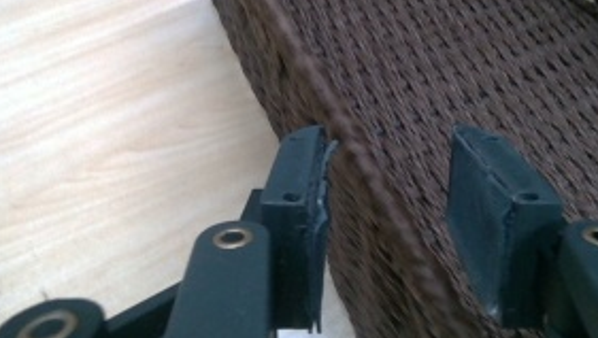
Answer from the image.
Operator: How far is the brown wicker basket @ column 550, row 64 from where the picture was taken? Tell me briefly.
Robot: 0.282 m, roughly.
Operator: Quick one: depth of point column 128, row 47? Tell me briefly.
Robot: About 0.329 m from the camera.
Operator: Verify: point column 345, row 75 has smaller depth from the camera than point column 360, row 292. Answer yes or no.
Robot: no
